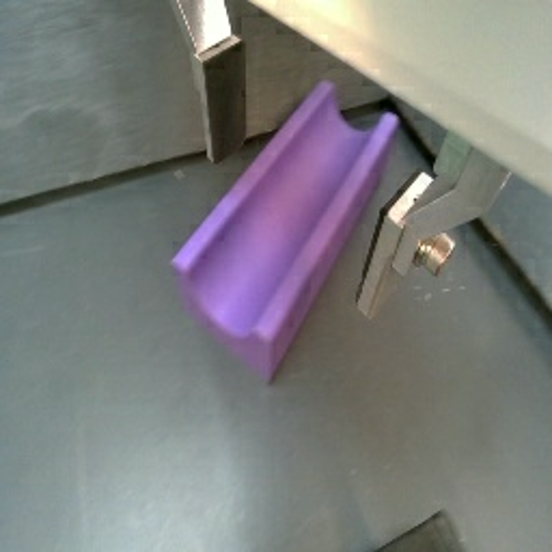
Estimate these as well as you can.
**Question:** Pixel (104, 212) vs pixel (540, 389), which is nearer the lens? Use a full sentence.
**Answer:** In this photo, of pixel (104, 212) and pixel (540, 389), the one closer to the camera is pixel (540, 389).

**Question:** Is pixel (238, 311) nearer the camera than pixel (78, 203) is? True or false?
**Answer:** True

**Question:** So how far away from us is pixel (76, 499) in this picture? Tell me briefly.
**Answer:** From the lens, pixel (76, 499) is about 0.146 m away.

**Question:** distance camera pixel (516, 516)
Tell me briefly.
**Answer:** The image puts pixel (516, 516) at a depth of 0.148 m.

